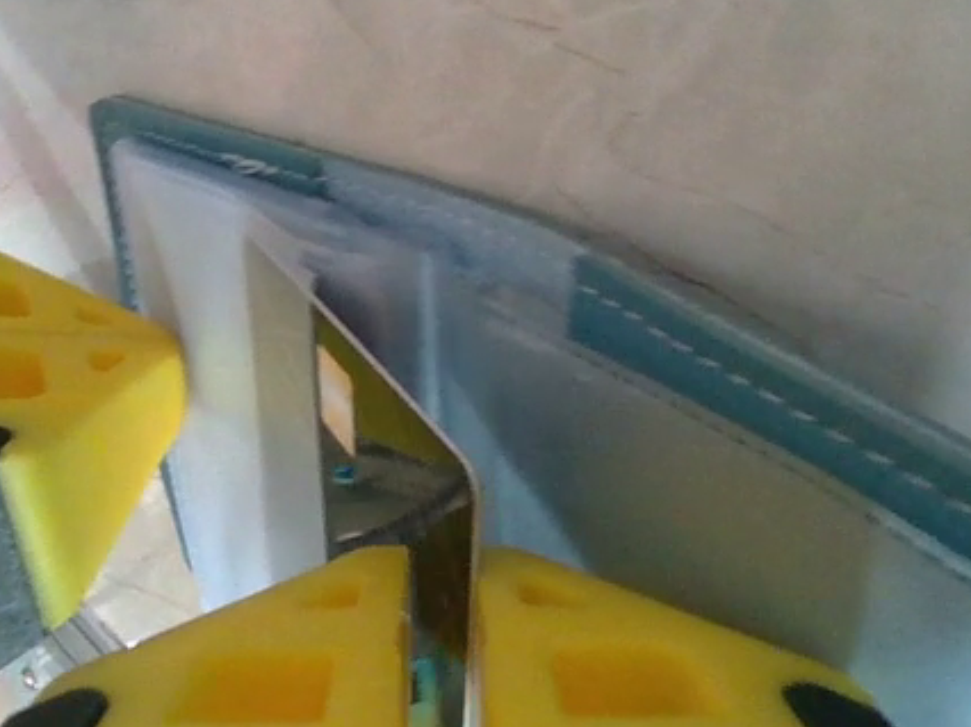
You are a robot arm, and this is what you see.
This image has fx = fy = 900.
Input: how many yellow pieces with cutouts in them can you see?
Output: there are three of them.
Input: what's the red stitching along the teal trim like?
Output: the stitching is white, not red, and looks like a dashed line.
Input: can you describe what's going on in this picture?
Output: yellow gripper fingers are closed around the edge of a thin, shiny sheet or card. behind it is a holder with clear plastic sleeves and stitched teal edging, lying on a pale beige surface with faint veins.
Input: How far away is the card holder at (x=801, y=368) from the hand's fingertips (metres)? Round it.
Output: around 0.04 meters
